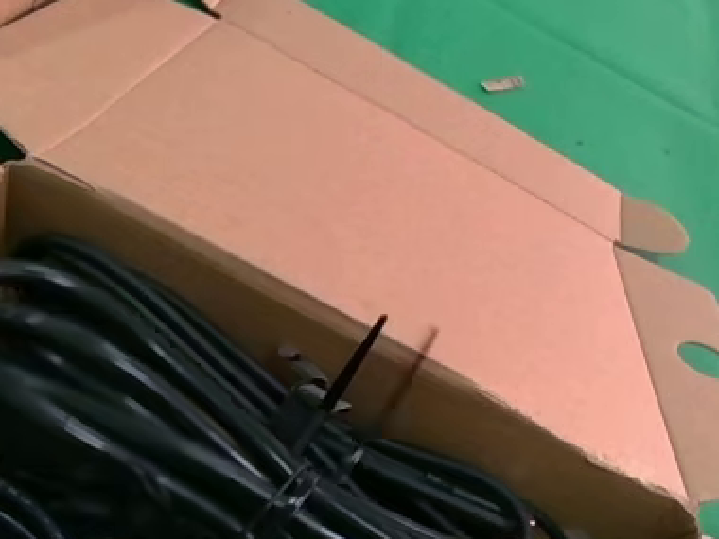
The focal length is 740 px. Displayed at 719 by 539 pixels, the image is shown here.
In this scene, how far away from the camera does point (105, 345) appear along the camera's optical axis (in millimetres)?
160

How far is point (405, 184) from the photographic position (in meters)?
0.319

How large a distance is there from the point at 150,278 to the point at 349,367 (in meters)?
0.066

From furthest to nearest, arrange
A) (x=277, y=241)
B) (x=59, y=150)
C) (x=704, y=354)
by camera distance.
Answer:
(x=704, y=354), (x=277, y=241), (x=59, y=150)

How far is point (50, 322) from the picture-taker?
0.159 metres

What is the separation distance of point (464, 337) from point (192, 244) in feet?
0.312

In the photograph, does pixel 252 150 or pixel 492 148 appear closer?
pixel 252 150

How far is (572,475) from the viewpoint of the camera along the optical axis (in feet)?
0.786

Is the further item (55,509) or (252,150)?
(252,150)

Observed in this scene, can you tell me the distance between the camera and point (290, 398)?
22.1 centimetres

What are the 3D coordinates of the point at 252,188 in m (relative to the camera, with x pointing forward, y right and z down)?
(0.256, -0.037, -0.028)

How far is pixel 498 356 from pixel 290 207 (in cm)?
8.8

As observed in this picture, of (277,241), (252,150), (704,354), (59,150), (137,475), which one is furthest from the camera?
(704,354)

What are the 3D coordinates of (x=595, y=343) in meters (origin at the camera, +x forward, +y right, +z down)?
(0.293, 0.093, 0.029)

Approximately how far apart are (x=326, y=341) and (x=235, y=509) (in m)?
0.087

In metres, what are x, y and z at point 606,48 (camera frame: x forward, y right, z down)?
(0.513, 0.172, -0.154)

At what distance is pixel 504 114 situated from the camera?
420 mm

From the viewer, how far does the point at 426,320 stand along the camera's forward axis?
9.69 inches

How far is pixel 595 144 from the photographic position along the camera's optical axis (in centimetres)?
44.2

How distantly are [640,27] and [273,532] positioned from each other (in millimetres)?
521

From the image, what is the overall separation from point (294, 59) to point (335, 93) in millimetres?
28

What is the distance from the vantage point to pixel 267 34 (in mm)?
364

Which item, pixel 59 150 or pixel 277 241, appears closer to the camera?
pixel 59 150
